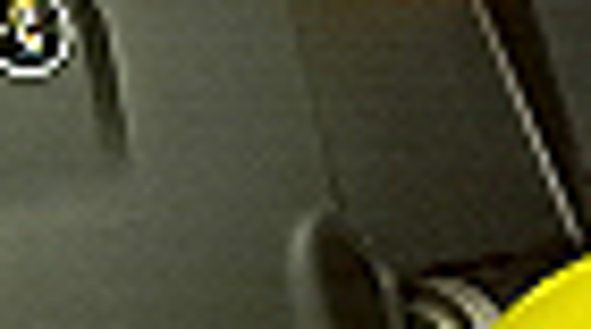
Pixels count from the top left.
Q: I'd like the distance from the camera to the surface at x=198, y=139. In cm, please. Return JSON.
A: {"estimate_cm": 45.6}
Q: Which of these two is further from the camera: the surface at x=223, y=189, the surface at x=443, y=71? Return JSON.
A: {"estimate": "surface at x=443, y=71"}
Q: How far does the camera sit from the surface at x=282, y=257 in cm? Return JSON.
A: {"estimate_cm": 44.2}
Q: Depth-wise, the surface at x=147, y=130 or the surface at x=333, y=88: which comes first? Return JSON.
A: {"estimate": "surface at x=147, y=130"}
Q: What's the range from the camera to the surface at x=249, y=88 in cm? Return JSON.
A: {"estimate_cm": 47.7}
Q: Measure the surface at x=223, y=189 to the surface at x=282, y=257, straight line. In cm, please. Return JSON.
A: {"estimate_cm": 5.3}
